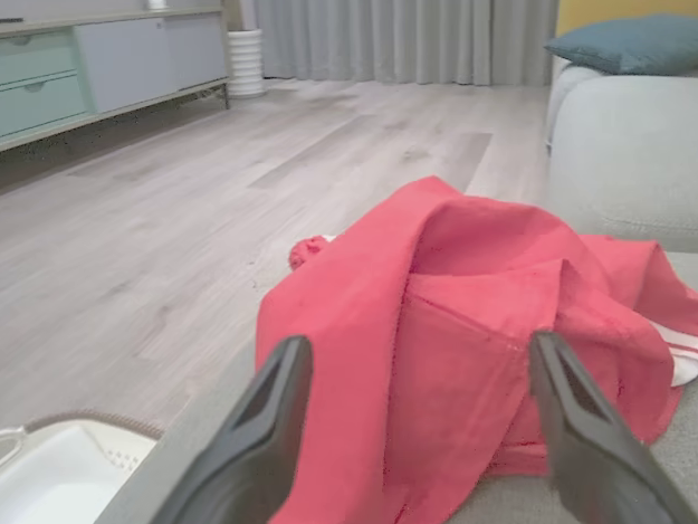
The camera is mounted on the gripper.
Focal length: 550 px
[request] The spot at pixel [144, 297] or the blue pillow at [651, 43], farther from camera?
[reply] the blue pillow at [651, 43]
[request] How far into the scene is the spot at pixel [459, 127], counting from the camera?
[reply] approximately 8 ft
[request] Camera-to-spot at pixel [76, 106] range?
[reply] approximately 7 ft
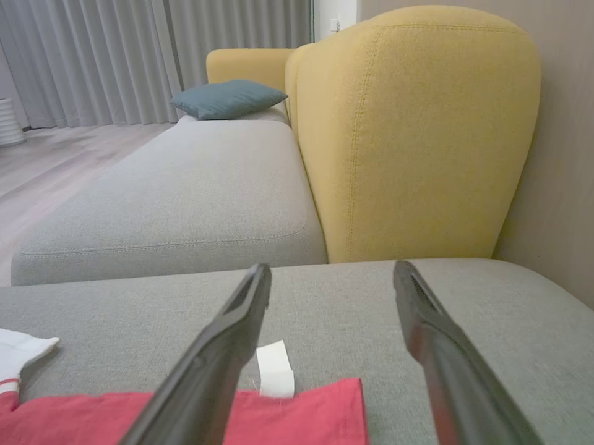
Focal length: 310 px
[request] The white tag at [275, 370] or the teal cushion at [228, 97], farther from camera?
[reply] the teal cushion
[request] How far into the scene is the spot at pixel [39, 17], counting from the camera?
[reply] approximately 10 ft
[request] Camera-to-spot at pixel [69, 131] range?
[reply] approximately 11 ft
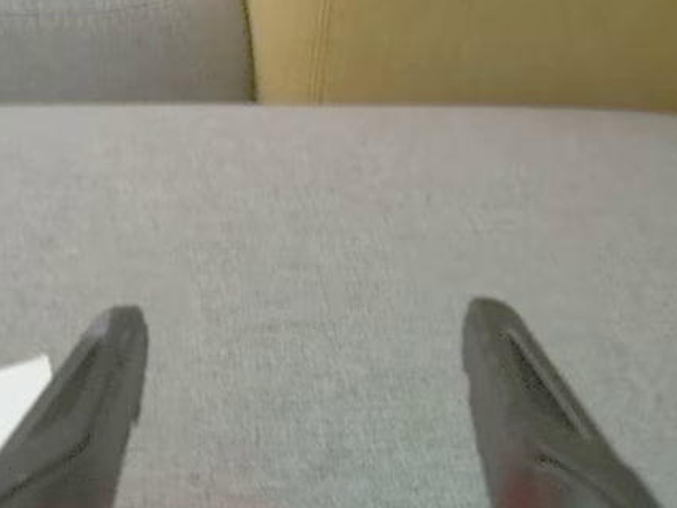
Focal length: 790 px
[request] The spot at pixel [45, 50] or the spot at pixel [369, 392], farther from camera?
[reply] the spot at pixel [45, 50]
